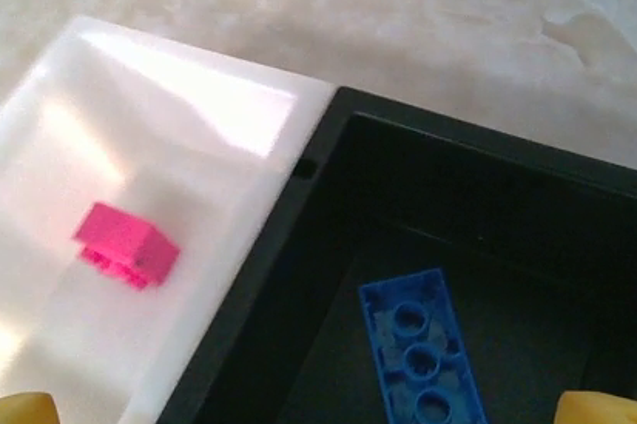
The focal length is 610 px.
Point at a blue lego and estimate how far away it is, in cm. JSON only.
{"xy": [435, 415], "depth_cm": 20.6}
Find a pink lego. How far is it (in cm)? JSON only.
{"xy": [127, 249], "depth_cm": 24.7}
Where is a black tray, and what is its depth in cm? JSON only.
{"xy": [572, 256], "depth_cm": 21.5}
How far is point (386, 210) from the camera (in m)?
0.25
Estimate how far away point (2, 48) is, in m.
0.37
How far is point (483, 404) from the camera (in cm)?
22.3
